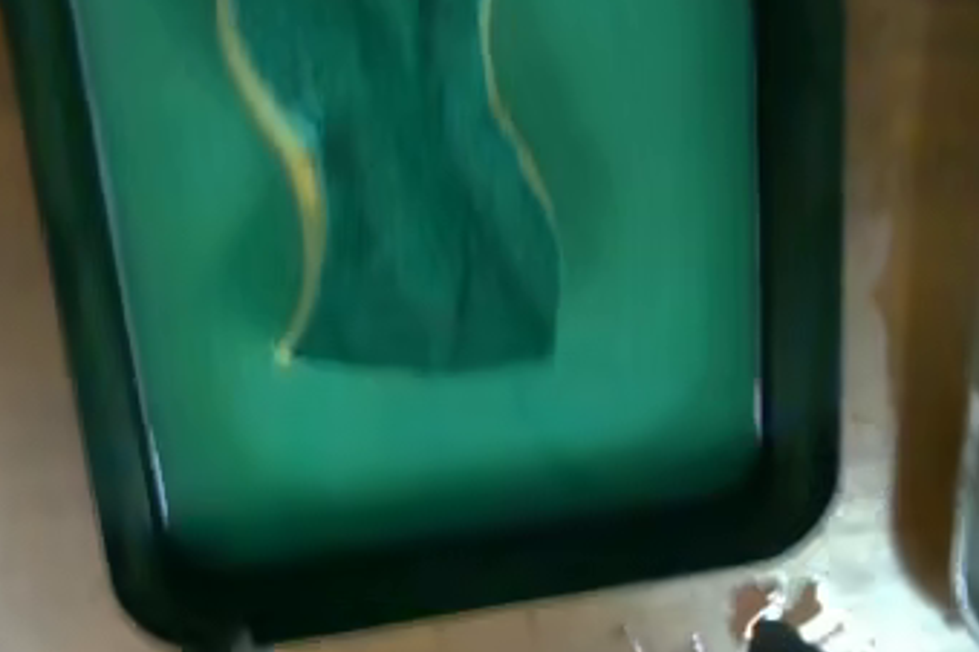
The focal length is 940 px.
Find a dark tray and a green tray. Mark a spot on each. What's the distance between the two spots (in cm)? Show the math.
Dark tray: pixel (362, 587), depth ≈ 25.7 cm
Green tray: pixel (327, 503), depth ≈ 26.5 cm
Gap in the image plane ≈ 2.4 cm
Depth gap = 26.5 − 25.7 = 0.8 cm
Distance = √(gap in the image plane² + depth gap²) = √(2.4² + 0.8²) = 2.5 cm
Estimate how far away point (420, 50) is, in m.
0.218
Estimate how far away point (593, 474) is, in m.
0.278
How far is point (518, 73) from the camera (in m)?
0.248
